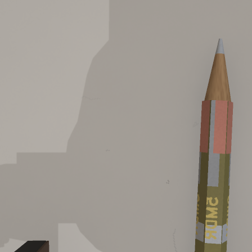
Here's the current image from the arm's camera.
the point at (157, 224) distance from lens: 13 centimeters
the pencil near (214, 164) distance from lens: 12 centimeters
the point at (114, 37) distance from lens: 13 centimeters
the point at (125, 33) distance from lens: 13 centimeters
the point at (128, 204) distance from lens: 13 centimeters
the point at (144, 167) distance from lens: 13 centimeters
